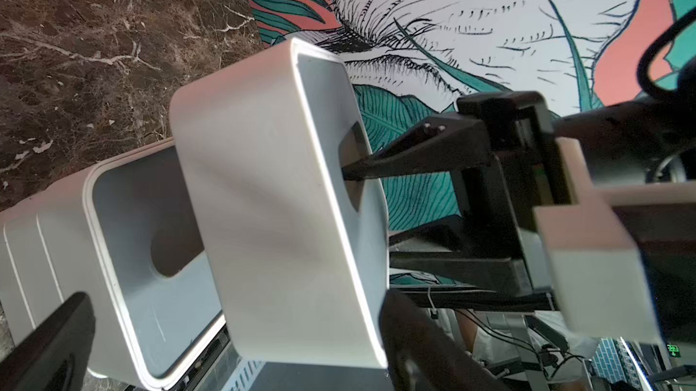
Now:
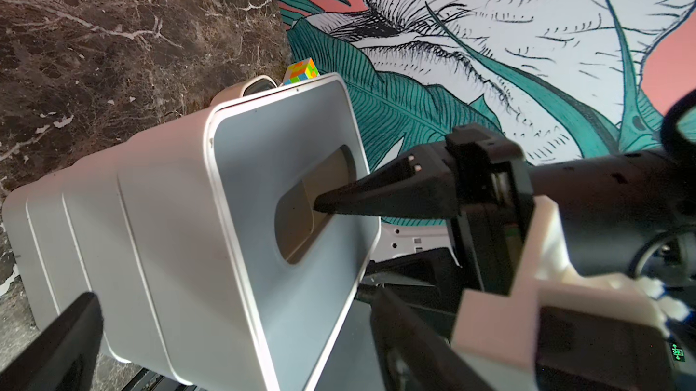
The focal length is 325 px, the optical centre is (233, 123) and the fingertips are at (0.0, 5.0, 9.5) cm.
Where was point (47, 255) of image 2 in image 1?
[24, 275]
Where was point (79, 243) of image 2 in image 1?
[53, 263]
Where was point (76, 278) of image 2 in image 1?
[52, 297]
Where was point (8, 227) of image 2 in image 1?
out of view
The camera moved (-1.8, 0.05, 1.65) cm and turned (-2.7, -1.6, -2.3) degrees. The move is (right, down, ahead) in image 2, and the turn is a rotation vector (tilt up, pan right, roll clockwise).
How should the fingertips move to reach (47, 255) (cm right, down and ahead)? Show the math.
Match in image 1: (24, 275)
Lens distortion: small
Without the rotation = (24, 275) rotated by (2.7, 1.6, 2.3) degrees = (35, 246)
Disparity in x = 35 − 47 = -12 px
Pixels from centre = 35 − 233 = -198 px
Depth = (focal length × move right − pixels from centre × move ahead) / disparity = (325 × (-1.8) − (-198) × 1.65) / (-12) = (-585 − (-326.7)) / (-12) = -258.3 / (-12) = 21.5 cm
Right of the camera ≈ -12.2 cm
Down from the camera ≈ 8.2 cm
Offset = (right, down, depth) − fingertips = (-12.2, 8.2, 21.5) − (0.0, 5.0, 9.5) = (-12.2, 3.2, 12.0) cm
Between the fingers? no
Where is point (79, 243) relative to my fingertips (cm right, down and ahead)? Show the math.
Match in image 1: (53, 263)
Lens distortion: small
Without the rotation = (53, 263) rotated by (2.7, 1.6, 2.3) degrees = (63, 236)
Disparity in x = 63 − 79 = -16 px
Pixels from centre = 63 − 233 = -170 px
Depth = (focal length × move right − pixels from centre × move ahead) / disparity = (325 × (-1.8) − (-170) × 1.65) / (-16) = (-585 − (-280.5)) / (-16) = -304.5 / (-16) = 19.0 cm
Right of the camera ≈ -9.0 cm
Down from the camera ≈ 6.6 cm
Offset = (right, down, depth) − fingertips = (-9.0, 6.6, 19.0) − (0.0, 5.0, 9.5) = (-9.0, 1.6, 9.5) cm
Between the fingers? no
